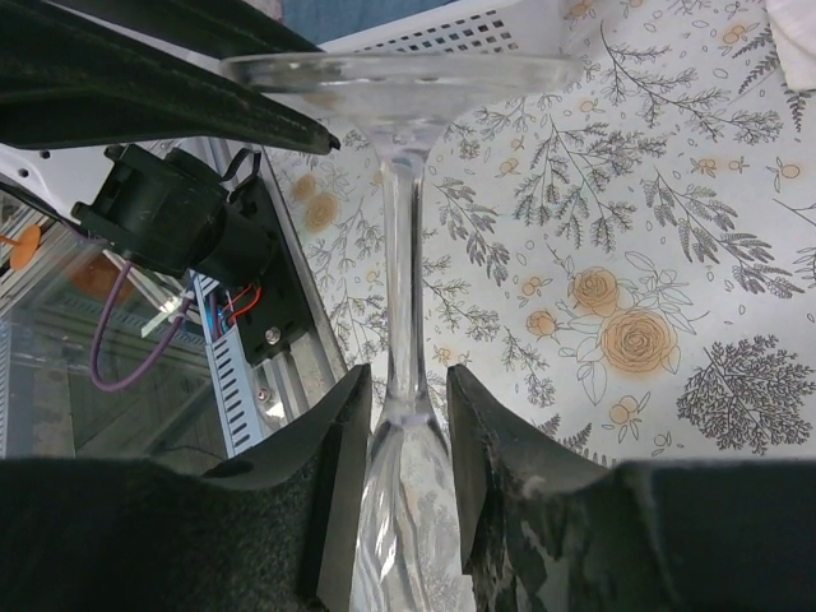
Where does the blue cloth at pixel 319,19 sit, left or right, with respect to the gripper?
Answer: left
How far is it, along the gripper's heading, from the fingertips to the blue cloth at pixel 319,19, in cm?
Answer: 41
